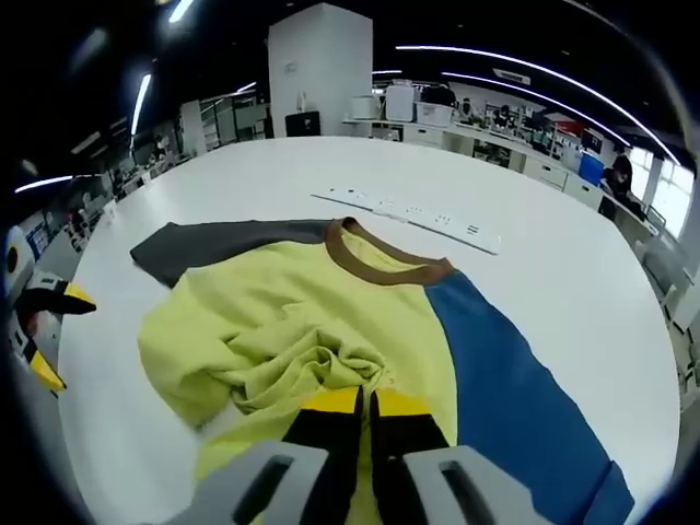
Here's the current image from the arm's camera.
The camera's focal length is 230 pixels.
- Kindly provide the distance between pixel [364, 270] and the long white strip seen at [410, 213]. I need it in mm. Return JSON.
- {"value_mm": 146}
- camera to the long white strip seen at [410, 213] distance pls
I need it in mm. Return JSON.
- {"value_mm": 305}
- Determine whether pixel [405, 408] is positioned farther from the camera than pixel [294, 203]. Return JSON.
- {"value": false}
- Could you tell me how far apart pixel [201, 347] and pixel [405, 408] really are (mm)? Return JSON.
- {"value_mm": 122}
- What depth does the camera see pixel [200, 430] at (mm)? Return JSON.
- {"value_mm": 101}
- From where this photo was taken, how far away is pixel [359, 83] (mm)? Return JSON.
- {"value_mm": 2062}
